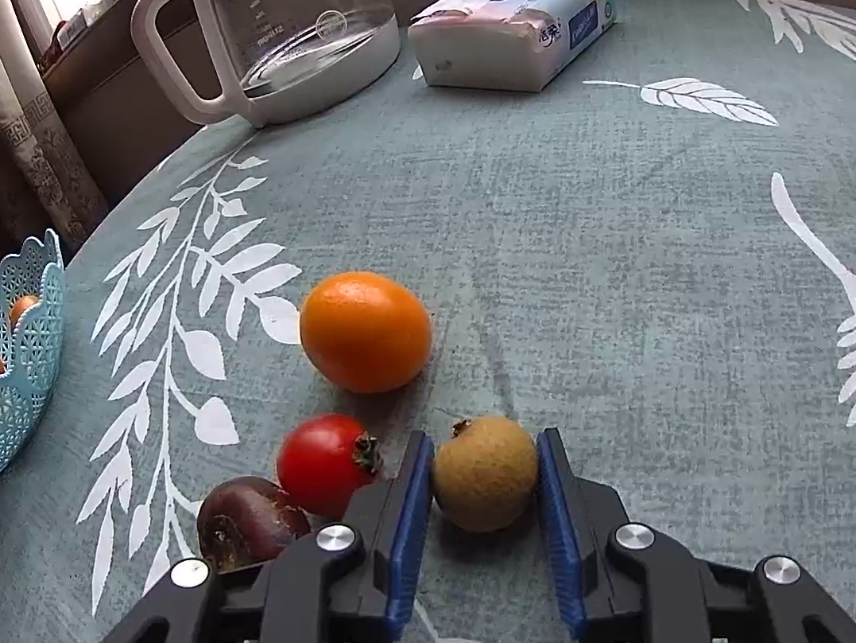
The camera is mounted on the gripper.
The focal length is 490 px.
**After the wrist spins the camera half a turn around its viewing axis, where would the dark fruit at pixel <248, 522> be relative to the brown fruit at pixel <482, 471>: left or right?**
right

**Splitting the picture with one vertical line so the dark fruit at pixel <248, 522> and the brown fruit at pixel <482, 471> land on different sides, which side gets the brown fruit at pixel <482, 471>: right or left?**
right

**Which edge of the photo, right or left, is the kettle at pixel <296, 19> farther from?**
right

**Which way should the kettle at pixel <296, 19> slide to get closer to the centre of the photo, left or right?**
right

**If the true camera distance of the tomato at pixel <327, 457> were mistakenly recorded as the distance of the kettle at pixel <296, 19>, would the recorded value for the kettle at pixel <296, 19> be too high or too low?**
too low

